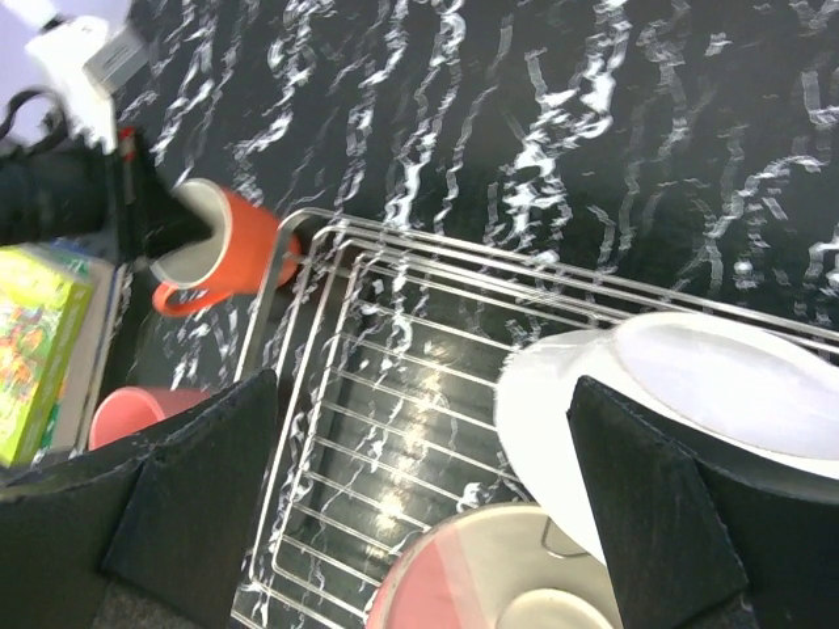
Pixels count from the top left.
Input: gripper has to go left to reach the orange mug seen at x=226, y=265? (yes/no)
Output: yes
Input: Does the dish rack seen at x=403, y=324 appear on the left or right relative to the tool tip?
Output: left
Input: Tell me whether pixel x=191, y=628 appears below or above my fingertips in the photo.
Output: below
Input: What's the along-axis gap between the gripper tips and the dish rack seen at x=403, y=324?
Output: 19.7 centimetres
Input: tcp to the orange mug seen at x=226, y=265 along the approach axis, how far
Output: 20.0 centimetres
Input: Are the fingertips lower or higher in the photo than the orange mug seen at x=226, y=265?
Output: lower
